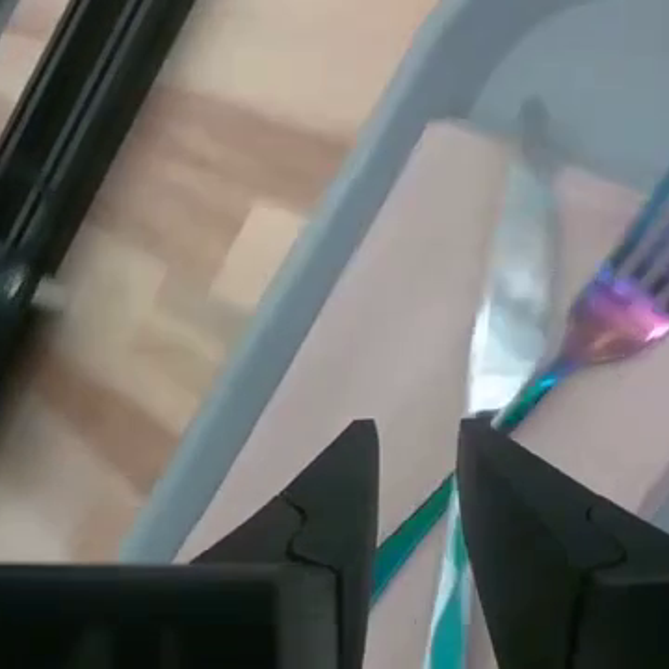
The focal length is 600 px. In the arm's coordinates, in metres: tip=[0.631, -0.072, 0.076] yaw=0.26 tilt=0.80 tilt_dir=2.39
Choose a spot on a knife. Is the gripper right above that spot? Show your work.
Knife: pixel (508, 279)
Spot straight below the gripper: (527, 471)
Error right in the image ≈ -0.002 m
Error up in the image ≈ 0.059 m
Image right, in the arm's axes = (cos(yaw), sin(yaw)) = (cos(0.26), sin(0.26)) = (0.966, 0.257)
Image up, in the arm's axes = (-sin(yaw), cos(yaw)) = (-0.257, 0.966)
Move = error right · image right + error up · image up = -0.002 · (0.966, 0.257) + 0.059 · (-0.257, 0.966) = (-0.017, 0.056) m
Target = tip + move = (0.631, -0.072) + (-0.017, 0.056) = (0.614, -0.016) m
Length of the move = √((-0.017)² + 0.056²) = 0.059 m
Lined up (within 0.02 m)? 0.059 ≥ 0.02, so no
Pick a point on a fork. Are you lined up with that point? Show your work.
Fork: pixel (636, 279)
Spot straight below the gripper: (527, 471)
Error right in the image ≈ 0.035 m
Error up in the image ≈ 0.052 m
Image right, in the arm's axes = (cos(yaw), sin(yaw)) = (cos(0.26), sin(0.26)) = (0.966, 0.257)
Image up, in the arm's axes = (-sin(yaw), cos(yaw)) = (-0.257, 0.966)
Move = error right · image right + error up · image up = 0.035 · (0.966, 0.257) + 0.052 · (-0.257, 0.966) = (0.020, 0.059) m
Target = tip + move = (0.631, -0.072) + (0.020, 0.059) = (0.651, -0.013) m
Length of the move = √(0.020² + 0.059²) = 0.062 m
Lined up (within 0.02 m)? 0.062 ≥ 0.02, so no
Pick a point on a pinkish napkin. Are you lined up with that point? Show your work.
Pinkish napkin: pixel (376, 318)
Spot straight below the gripper: (527, 471)
Error right in the image ≈ -0.047 m
Error up in the image ≈ 0.053 m
Image right, in the arm's axes = (cos(yaw), sin(yaw)) = (cos(0.26), sin(0.26)) = (0.966, 0.257)
Image up, in the arm's axes = (-sin(yaw), cos(yaw)) = (-0.257, 0.966)
Move = error right · image right + error up · image up = -0.047 · (0.966, 0.257) + 0.053 · (-0.257, 0.966) = (-0.059, 0.039) m
Target = tip + move = (0.631, -0.072) + (-0.059, 0.039) = (0.572, -0.033) m
Length of the move = √((-0.059)² + 0.039²) = 0.071 m
Lined up (within 0.02 m)? 0.071 ≥ 0.02, so no
